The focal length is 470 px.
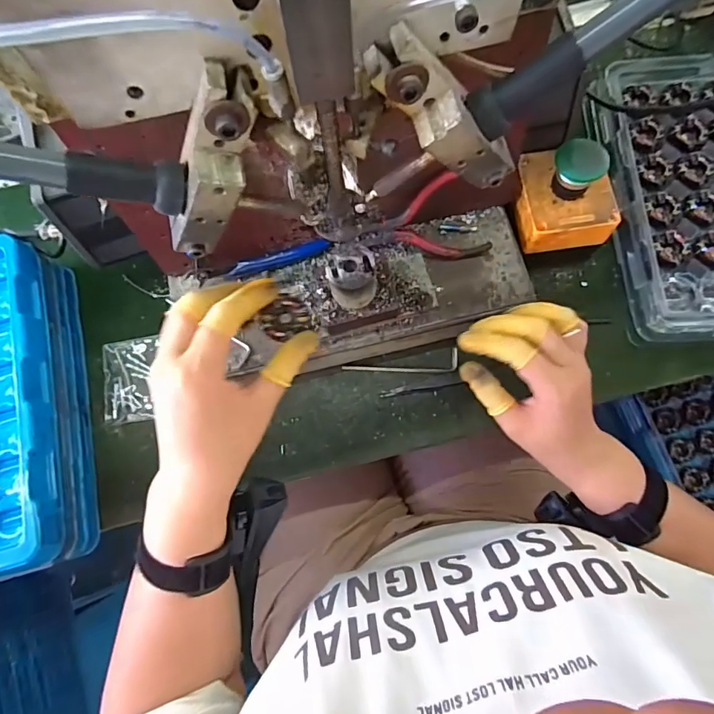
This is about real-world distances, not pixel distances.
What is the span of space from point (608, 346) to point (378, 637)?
31.0cm

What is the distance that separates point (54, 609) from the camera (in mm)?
625

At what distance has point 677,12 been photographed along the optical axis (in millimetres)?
496

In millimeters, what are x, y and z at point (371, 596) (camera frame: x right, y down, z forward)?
(10, 163, 317)

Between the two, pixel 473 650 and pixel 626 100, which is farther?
pixel 626 100

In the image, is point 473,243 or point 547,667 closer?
point 547,667

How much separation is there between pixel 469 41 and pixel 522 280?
0.732ft

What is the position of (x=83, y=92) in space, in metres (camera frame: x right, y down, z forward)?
(-0.102, -0.099, 0.174)

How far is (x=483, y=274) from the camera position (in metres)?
0.388

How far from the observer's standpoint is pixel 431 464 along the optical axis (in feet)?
1.862

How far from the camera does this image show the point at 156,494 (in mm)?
295

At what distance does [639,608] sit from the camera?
26.4cm

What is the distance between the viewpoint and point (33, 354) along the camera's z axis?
375mm

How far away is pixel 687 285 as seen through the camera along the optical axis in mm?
401

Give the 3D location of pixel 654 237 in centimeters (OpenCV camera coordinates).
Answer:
(25.9, -10.4, 40.5)

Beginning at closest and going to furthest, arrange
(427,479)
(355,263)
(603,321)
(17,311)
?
(355,263) < (17,311) < (603,321) < (427,479)

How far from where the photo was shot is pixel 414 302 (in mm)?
371

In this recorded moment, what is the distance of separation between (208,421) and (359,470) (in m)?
0.319

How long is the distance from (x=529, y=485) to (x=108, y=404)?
443 mm

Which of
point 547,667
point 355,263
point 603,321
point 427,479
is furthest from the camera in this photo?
point 427,479

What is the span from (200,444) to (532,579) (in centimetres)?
22.4

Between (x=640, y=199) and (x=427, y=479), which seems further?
(x=427, y=479)

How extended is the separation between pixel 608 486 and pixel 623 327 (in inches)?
5.79
